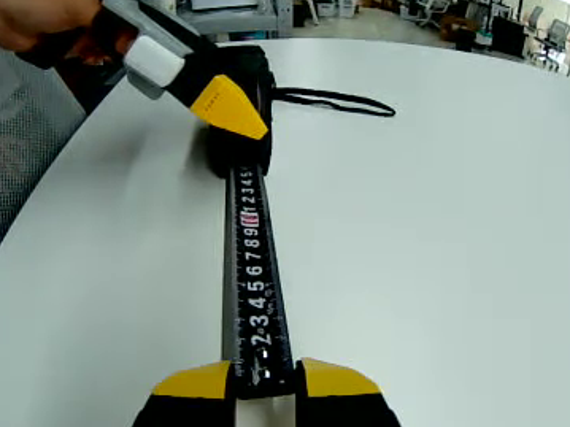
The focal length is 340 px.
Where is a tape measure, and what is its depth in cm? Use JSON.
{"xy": [258, 343], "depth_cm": 12.4}
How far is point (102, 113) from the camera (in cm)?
35.4
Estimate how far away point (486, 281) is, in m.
0.166
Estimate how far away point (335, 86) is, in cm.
38.1
